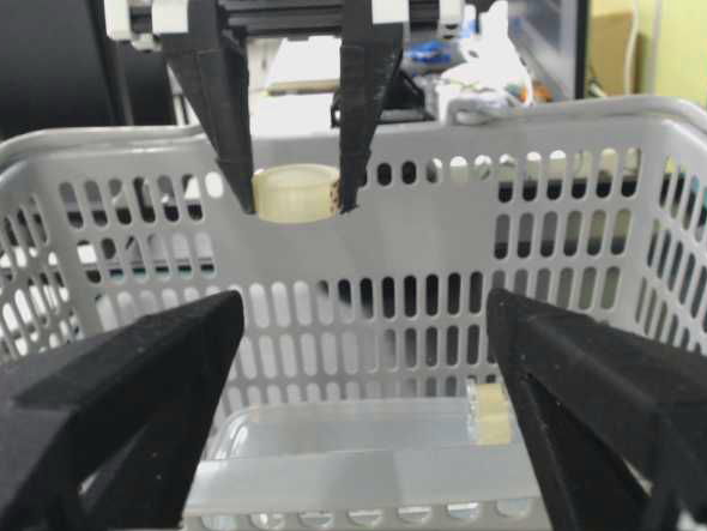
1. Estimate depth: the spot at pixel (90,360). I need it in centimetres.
10.3 cm
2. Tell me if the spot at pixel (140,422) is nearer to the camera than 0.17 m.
yep
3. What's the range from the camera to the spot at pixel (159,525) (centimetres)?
11.5 cm
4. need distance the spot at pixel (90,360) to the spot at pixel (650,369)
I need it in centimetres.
7.3 cm
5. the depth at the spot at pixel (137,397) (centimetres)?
10.3 cm
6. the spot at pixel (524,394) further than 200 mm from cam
nope
